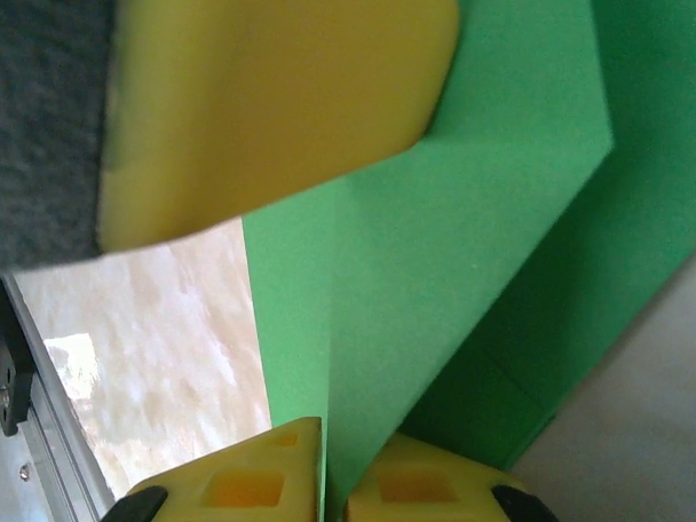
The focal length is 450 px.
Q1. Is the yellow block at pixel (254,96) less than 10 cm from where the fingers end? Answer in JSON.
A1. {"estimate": true}

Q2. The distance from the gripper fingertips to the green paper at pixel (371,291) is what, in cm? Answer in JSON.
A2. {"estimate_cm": 4.7}

